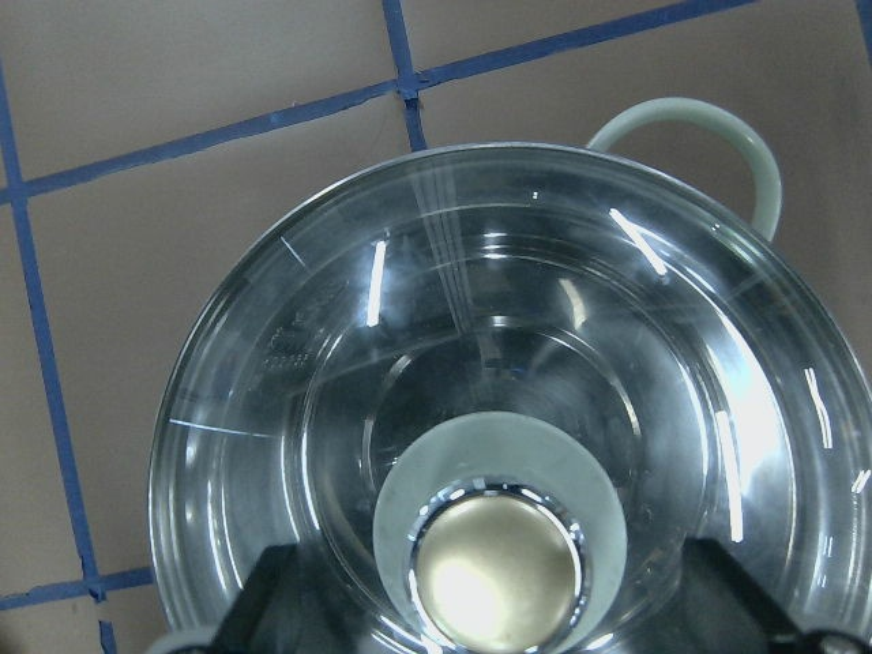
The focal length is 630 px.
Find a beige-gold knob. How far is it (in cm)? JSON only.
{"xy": [497, 566], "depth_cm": 14.8}
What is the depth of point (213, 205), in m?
0.36
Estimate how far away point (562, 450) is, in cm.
17.1
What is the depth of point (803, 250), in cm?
32.6
